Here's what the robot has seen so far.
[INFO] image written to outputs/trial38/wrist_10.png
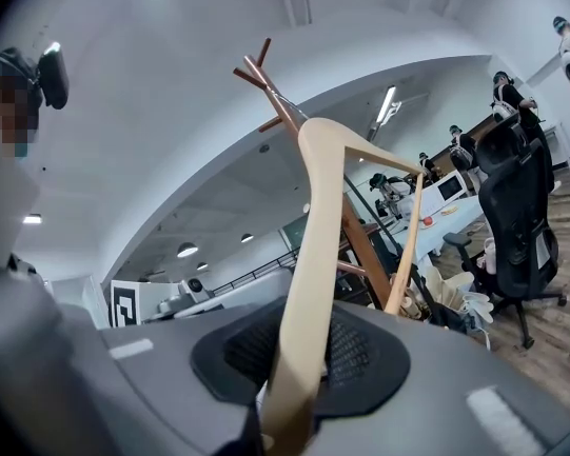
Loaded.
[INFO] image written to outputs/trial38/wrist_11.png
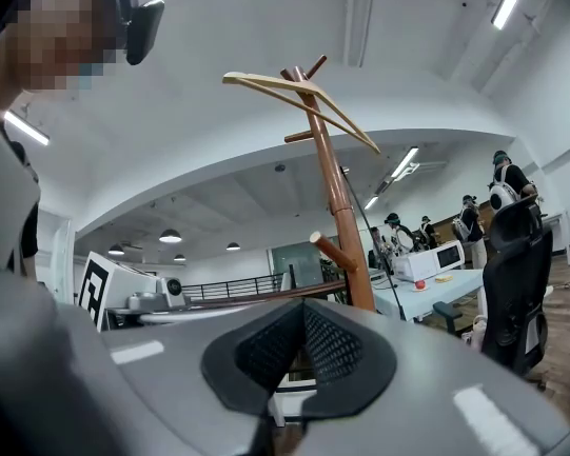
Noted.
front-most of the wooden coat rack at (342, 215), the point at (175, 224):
wooden coat rack at (342, 215)
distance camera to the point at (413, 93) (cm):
117
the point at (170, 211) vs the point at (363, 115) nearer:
point at (363, 115)
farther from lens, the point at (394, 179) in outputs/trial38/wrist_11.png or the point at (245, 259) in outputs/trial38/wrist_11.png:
point at (245, 259) in outputs/trial38/wrist_11.png
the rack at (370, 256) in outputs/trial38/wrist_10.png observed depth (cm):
26
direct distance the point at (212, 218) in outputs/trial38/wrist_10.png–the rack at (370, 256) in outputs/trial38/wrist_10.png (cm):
592
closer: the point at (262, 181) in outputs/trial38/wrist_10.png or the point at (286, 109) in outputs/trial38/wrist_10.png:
point at (286, 109) in outputs/trial38/wrist_10.png
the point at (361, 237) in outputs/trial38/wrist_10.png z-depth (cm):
26
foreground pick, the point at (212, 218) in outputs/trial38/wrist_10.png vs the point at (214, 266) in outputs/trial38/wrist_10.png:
point at (212, 218) in outputs/trial38/wrist_10.png
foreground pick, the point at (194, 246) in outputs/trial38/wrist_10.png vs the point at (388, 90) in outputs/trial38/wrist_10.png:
point at (388, 90) in outputs/trial38/wrist_10.png
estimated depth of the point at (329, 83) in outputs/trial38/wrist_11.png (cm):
138
